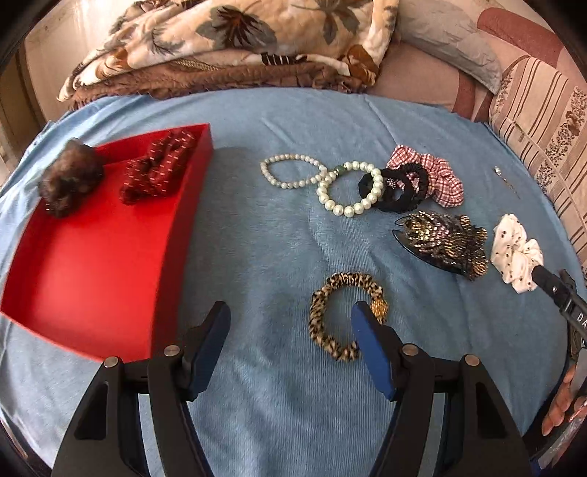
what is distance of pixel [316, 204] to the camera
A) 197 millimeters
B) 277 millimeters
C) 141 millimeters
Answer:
A) 197 millimeters
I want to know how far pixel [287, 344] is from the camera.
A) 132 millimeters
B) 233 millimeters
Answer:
A) 132 millimeters
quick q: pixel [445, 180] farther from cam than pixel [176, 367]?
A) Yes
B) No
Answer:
A) Yes
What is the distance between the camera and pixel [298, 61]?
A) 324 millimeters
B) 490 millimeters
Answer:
A) 324 millimeters
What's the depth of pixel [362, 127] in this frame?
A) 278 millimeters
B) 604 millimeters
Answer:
A) 278 millimeters
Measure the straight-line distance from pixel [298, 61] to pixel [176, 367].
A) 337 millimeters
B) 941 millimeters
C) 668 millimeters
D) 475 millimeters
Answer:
D) 475 millimeters
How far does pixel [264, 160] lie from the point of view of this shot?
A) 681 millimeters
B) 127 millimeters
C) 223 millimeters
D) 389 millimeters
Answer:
C) 223 millimeters
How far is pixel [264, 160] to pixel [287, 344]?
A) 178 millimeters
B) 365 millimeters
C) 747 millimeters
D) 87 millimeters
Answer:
A) 178 millimeters
